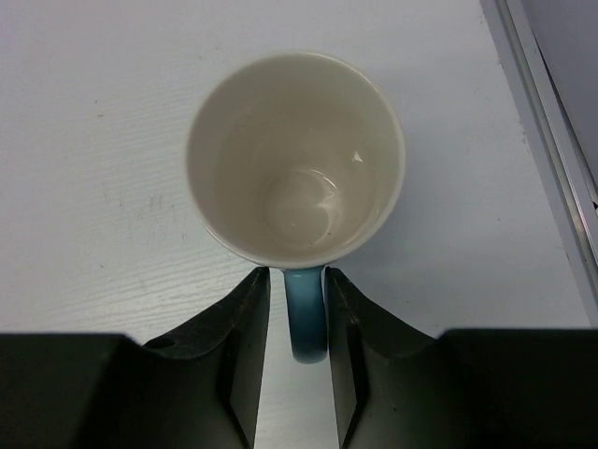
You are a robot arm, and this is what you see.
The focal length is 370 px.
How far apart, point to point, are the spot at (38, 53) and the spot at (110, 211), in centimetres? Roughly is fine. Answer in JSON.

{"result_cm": 13}

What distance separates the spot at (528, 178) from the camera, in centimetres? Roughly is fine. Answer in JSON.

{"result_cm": 23}

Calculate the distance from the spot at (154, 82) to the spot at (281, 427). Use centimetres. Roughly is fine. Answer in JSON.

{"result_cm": 24}

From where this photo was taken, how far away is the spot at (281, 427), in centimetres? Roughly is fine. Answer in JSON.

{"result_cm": 21}

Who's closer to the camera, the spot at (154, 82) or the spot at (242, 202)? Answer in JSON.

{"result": "spot at (242, 202)"}

